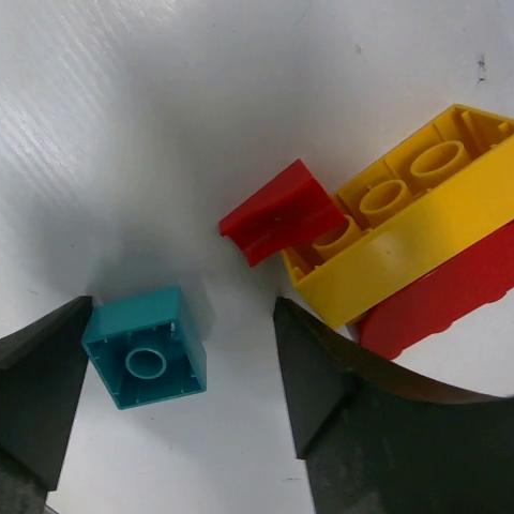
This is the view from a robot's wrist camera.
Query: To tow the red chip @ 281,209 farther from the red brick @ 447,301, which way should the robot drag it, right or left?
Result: left
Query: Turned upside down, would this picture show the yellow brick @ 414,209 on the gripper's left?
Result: yes
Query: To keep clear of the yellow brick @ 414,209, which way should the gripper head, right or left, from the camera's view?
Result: left
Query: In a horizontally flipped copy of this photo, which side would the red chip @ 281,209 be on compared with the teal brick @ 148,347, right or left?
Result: left
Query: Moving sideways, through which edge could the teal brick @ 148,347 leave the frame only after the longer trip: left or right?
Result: right
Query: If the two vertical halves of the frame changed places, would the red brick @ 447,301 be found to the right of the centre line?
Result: no
